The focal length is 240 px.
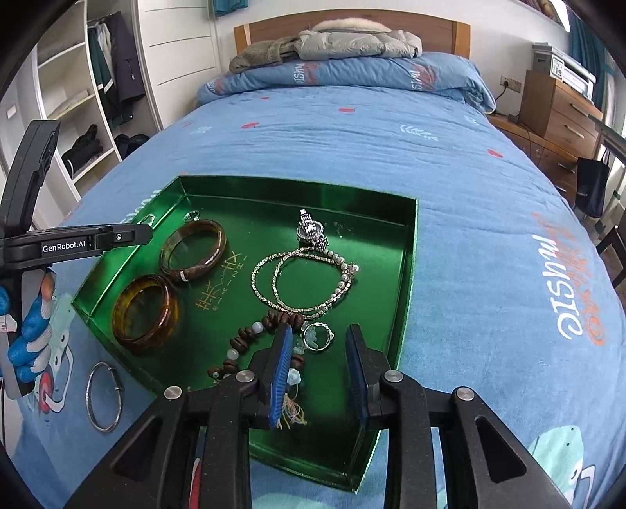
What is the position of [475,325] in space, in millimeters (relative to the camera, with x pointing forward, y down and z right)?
(153, 45, 120)

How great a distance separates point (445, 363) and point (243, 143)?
18.55 inches

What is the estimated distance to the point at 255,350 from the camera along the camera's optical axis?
15.4 centimetres

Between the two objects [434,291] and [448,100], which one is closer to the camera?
[434,291]

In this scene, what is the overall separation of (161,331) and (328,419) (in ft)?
0.47

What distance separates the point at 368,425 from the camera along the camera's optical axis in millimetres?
64

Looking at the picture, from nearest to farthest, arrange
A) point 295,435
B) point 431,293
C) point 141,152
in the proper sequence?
point 295,435 < point 431,293 < point 141,152

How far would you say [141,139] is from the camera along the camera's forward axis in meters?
1.10

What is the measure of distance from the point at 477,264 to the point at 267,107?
0.74 m

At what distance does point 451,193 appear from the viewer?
267 millimetres

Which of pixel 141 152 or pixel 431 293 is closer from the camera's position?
pixel 431 293

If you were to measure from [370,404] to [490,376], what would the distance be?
0.12 metres

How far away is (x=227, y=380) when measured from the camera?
0.238 ft

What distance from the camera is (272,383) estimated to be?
74 mm

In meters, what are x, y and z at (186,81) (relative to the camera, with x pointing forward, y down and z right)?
(1.086, -1.266, -0.903)

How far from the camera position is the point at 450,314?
0.16 meters

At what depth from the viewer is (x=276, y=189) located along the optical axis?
0.24 m
